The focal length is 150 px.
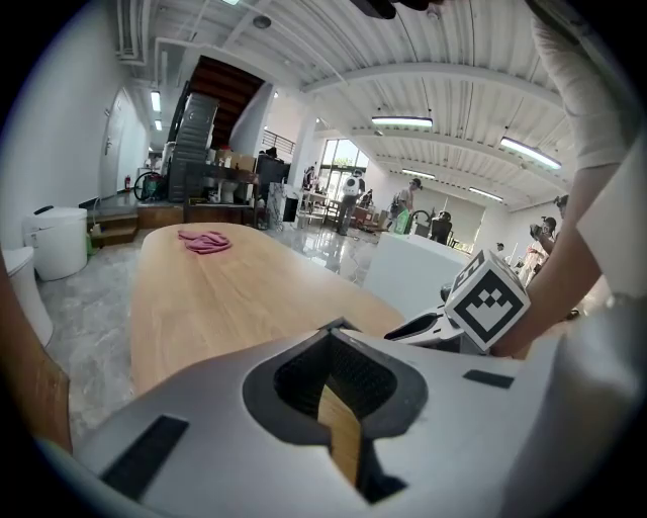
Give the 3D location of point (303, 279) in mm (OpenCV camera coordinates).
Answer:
(-59, 62, 403)

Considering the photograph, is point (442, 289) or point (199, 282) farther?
point (199, 282)

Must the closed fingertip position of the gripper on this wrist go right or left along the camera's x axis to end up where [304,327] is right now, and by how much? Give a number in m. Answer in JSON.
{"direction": "left", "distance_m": 0.045}

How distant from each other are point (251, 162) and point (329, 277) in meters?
2.498

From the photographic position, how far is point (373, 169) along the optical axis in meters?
5.036

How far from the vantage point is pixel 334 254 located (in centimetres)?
209.1

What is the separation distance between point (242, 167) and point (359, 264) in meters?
2.236

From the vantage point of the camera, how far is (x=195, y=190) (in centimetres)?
179.1

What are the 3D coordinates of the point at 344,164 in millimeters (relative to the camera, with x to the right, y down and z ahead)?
(644, -3258, 4911)

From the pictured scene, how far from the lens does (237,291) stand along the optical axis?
28.6 centimetres

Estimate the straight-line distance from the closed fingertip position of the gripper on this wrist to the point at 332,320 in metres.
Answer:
0.189

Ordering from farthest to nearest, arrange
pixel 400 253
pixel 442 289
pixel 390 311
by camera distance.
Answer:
pixel 400 253 > pixel 390 311 > pixel 442 289

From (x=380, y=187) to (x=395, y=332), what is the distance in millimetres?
5811

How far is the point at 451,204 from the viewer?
4.565 metres

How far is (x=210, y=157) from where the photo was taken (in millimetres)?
2072

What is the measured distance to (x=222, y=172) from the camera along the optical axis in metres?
1.463

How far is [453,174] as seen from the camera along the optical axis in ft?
11.406

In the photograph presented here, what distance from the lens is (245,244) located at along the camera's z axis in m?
0.528

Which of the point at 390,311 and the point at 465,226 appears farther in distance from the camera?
the point at 465,226

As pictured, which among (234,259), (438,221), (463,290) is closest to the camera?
(463,290)

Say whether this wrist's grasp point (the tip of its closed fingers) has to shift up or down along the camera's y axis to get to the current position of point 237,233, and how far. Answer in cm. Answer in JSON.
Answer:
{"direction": "up", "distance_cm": 15.7}

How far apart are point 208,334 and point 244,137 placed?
140.61 inches

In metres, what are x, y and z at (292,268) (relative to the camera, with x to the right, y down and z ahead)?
(-0.099, 0.036, 0.449)

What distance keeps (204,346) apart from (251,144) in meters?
3.153

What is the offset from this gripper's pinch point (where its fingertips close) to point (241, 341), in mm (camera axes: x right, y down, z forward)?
(-132, 71, 80)

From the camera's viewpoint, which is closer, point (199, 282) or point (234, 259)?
point (199, 282)

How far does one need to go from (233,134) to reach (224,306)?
4.252 metres
